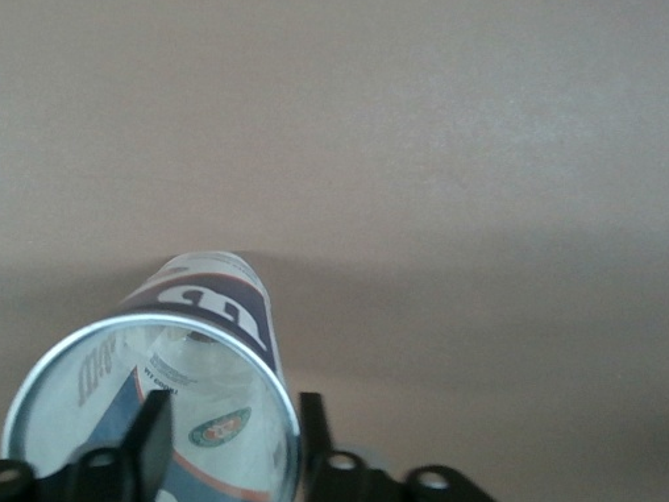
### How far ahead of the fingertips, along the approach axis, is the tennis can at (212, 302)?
2.8 centimeters or so.

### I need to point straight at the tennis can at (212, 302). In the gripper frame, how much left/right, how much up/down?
The gripper should go 0.9 centimeters left and 3.9 centimeters up.

